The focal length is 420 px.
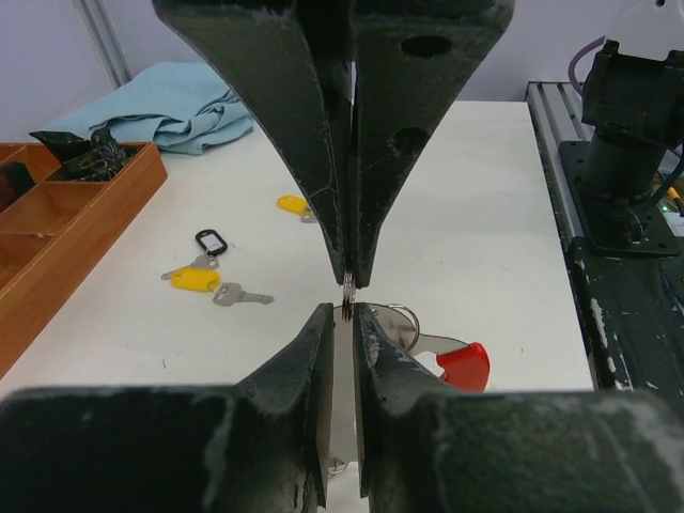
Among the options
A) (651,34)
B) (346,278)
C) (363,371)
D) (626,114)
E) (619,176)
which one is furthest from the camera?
(619,176)

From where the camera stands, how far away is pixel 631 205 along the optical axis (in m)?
0.39

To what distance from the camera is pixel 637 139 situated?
13.90 inches

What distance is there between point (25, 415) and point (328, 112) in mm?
71

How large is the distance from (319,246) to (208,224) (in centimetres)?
12.7

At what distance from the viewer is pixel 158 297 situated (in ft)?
1.20

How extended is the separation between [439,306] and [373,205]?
0.785ft

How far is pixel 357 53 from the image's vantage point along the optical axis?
0.211 ft

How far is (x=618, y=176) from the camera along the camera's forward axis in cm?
38.4

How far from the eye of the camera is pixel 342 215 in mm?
119

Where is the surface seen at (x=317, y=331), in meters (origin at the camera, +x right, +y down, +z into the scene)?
(-0.008, 0.020, 0.110)

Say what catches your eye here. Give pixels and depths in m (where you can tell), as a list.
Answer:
- red band [469, 367]
- yellow-capped key [291, 204]: 0.453 m
- plain silver key [241, 298]: 0.358 m

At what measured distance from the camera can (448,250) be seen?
15.20 inches

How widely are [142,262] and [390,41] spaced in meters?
0.40

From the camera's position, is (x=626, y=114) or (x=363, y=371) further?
(x=626, y=114)

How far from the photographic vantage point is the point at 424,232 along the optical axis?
1.336 feet

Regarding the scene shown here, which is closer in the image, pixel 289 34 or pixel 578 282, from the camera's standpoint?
pixel 289 34

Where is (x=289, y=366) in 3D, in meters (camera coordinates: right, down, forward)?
(-0.013, 0.023, 0.088)
